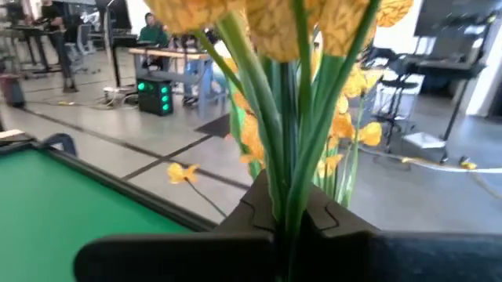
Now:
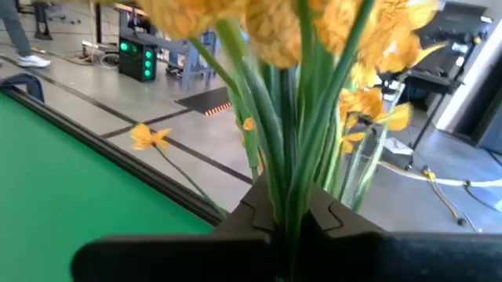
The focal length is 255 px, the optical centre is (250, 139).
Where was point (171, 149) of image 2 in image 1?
[199, 179]
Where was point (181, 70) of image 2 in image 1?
[196, 99]
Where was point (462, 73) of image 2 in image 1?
[482, 55]
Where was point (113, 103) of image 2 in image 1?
[137, 141]
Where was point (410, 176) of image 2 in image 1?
[447, 170]
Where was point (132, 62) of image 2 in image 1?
[150, 99]
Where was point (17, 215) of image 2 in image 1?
[64, 268]
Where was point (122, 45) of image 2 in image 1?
[140, 85]
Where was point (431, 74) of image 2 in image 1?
[448, 61]
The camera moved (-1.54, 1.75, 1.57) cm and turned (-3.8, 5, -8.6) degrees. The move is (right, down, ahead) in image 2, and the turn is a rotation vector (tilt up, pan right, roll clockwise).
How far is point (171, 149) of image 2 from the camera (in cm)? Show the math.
Same point in image 1: (199, 179)
Lens distortion: small
Without the rotation = (199, 179) rotated by (3.8, -5, 8.6) degrees = (172, 153)
Parallax in y = 153 - 149 = 4 px, too small to triangulate
Depth by eye ≈ 210.2 cm
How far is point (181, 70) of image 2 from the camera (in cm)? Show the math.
Same point in image 1: (196, 99)
Lens distortion: small
Without the rotation = (196, 99) rotated by (3.8, -5, 8.6) degrees = (180, 71)
Parallax in x = 180 - 181 = -1 px, too small to triangulate
Depth by eye ≈ 386.3 cm
